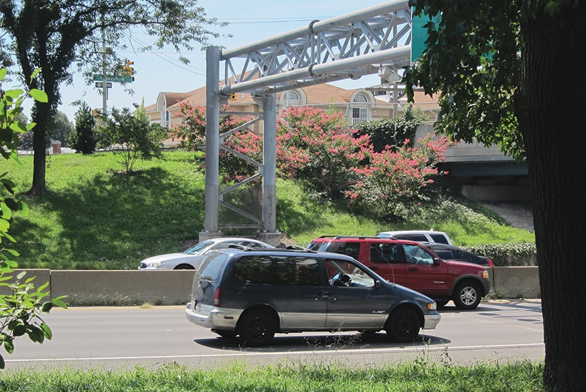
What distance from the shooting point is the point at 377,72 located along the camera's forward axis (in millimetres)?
19344

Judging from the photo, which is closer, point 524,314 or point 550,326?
point 550,326

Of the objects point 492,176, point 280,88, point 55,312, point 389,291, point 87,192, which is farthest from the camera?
point 492,176

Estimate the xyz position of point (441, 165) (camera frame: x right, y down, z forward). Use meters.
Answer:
(8.22, -1.69, 38.50)

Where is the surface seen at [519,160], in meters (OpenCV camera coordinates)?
(3.65, -0.58, 11.20)

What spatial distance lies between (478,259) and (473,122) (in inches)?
455

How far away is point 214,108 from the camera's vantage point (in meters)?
25.7

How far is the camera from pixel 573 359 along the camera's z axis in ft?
21.4

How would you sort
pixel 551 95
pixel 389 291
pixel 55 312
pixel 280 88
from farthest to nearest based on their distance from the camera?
pixel 280 88
pixel 55 312
pixel 389 291
pixel 551 95

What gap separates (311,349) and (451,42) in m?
6.17

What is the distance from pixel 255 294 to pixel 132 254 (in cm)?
1531

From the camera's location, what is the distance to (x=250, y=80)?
2436cm

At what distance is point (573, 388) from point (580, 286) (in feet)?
3.18

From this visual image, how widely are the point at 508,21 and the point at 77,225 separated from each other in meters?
23.3

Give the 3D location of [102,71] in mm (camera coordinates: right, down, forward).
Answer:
(-8644, -5646, 31516)

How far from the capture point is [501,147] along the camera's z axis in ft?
38.9

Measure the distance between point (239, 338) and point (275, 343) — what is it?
651 mm

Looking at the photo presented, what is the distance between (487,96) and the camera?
9852mm

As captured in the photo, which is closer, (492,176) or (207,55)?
(207,55)

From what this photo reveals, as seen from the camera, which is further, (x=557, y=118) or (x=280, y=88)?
(x=280, y=88)

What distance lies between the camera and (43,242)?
25.9m

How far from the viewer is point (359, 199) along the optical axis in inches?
1315

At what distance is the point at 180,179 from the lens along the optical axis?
3462 cm
